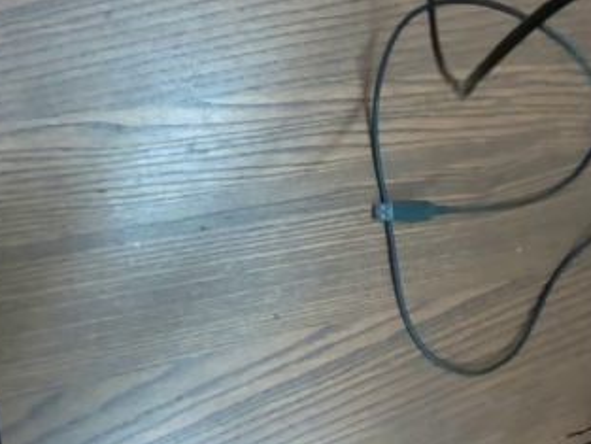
Is it point (x=78, y=91) or point (x=505, y=250) that's farther from the camera? Answer in a sentence. Answer: The more distant is point (x=505, y=250).
how far apart point (x=412, y=140) and point (x=257, y=284)
Tell me briefly. Answer: Just about 152 mm.
how far away is point (x=412, y=140) from the camera in this shot
Tell me briefly. Answer: 444 mm from the camera.
Point (x=257, y=284) — depth? Tell me briefly. Answer: Depth: 412 mm.
Need depth of point (x=223, y=401) from the camera. Tell me briefly. Answer: Somewhere near 409 mm.
What's the camera depth reading for point (x=320, y=322)? Tell me briefly. Answer: Depth: 427 mm.
